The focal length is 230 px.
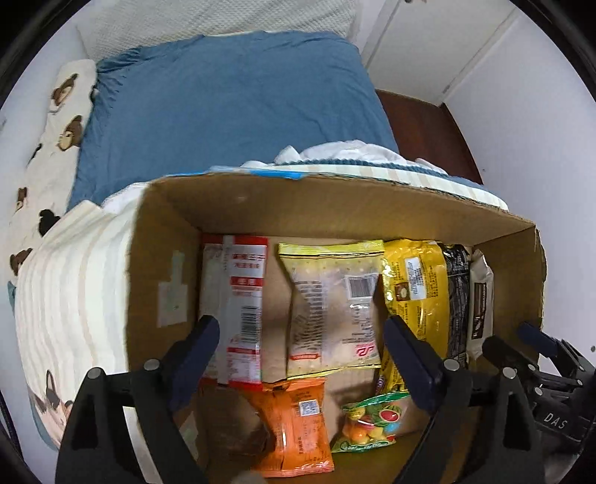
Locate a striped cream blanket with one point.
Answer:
(75, 283)

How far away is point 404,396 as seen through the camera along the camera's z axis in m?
0.16

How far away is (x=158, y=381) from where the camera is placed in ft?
0.20

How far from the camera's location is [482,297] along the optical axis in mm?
169

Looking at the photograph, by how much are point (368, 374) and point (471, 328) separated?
0.12m

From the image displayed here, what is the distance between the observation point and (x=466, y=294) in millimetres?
188

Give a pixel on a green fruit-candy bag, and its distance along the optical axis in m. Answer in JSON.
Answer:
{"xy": [369, 421], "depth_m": 0.151}

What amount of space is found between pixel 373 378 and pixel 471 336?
11.4 cm

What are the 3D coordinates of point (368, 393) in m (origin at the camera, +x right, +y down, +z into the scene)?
(0.069, 0.133, 0.181)

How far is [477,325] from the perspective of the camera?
171mm

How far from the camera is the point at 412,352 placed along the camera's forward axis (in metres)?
0.08

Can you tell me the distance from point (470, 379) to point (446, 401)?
1.5 centimetres

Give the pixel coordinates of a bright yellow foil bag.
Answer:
[417, 290]

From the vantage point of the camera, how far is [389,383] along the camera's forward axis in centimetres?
16.9

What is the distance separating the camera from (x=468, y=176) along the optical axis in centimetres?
121.6

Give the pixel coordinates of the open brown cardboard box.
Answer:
[164,261]

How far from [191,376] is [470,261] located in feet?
0.85

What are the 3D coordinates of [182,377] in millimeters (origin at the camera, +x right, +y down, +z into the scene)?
(-42, 46, 69)

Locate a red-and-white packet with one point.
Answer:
(238, 298)

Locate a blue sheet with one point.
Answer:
(231, 112)
